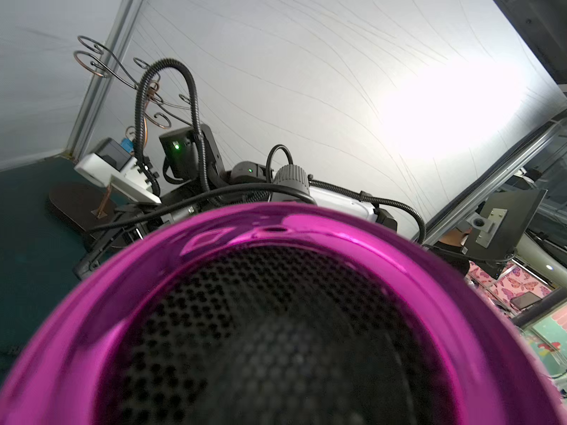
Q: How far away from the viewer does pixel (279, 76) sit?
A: I'd say 62.3 cm.
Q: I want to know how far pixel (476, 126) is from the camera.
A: The depth is 67.9 cm.
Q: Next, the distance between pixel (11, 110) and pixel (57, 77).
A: Around 11.1 cm, point to point.
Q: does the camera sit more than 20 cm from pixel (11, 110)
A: yes
